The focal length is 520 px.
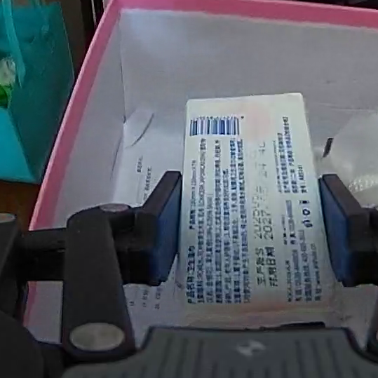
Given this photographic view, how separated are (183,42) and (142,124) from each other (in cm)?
6.8

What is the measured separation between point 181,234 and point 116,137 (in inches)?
7.02

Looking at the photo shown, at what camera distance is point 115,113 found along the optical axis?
0.296 meters

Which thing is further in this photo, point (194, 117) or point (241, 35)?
point (241, 35)

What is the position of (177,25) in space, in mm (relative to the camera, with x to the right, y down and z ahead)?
(-7, -85, 266)

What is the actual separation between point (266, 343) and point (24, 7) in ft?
3.179

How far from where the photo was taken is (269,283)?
0.125 m

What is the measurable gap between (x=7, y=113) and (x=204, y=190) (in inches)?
27.65

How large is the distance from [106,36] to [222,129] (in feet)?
0.384

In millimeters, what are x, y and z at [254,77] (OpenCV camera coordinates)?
(37, -63, 291)

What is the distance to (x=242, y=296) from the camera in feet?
0.406

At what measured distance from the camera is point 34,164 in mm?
893

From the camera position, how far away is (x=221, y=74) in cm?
29.2

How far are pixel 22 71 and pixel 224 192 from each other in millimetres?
745

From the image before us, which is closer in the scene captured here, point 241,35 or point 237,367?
point 237,367

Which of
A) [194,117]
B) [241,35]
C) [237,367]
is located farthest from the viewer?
[241,35]

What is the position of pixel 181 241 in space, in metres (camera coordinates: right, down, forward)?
(-0.002, 0.014, 0.135)

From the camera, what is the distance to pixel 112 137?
0.292 m

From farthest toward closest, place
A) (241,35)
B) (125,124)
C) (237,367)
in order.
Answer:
(125,124), (241,35), (237,367)

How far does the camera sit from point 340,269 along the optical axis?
0.372ft

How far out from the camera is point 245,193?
14.1cm

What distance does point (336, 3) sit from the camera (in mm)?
723

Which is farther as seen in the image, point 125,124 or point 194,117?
point 125,124
